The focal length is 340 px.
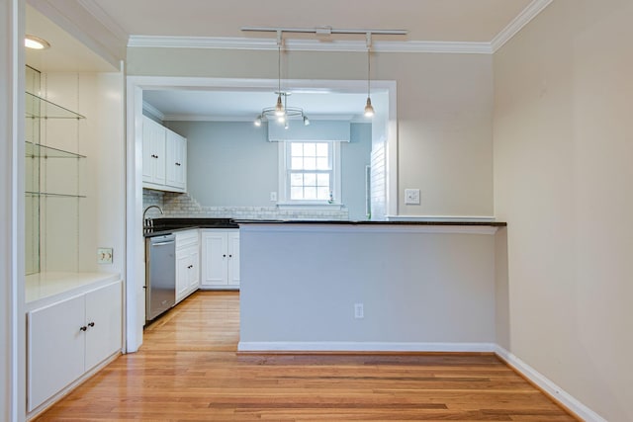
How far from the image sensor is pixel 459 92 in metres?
2.68

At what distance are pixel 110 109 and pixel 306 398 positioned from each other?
8.06 ft

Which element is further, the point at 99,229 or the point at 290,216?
the point at 290,216

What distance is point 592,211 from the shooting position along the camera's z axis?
1726 mm

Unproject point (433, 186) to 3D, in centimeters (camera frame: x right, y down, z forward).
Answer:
(94, -20, 269)

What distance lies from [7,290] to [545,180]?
115 inches

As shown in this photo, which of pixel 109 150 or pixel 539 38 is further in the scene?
pixel 109 150

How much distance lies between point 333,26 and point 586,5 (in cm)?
148

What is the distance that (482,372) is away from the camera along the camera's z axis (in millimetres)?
2293

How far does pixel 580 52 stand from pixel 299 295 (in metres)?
2.28

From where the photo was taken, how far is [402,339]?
2561 mm

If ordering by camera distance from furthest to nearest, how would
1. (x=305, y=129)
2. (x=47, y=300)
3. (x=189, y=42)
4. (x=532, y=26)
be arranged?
(x=305, y=129) → (x=189, y=42) → (x=532, y=26) → (x=47, y=300)

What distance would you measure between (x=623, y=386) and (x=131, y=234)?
3092mm

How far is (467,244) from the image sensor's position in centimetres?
258

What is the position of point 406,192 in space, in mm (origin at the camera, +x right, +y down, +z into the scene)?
(716, -150, 2684)

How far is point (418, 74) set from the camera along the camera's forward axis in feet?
8.80

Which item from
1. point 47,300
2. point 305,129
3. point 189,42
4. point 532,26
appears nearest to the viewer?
point 47,300

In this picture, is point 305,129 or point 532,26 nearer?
point 532,26

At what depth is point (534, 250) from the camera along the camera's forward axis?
216 cm

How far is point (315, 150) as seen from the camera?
523 centimetres

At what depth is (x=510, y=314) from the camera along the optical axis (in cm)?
240

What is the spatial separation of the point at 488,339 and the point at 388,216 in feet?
3.93

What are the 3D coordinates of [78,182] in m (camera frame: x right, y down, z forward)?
(-1.79, -0.22, 2.52)
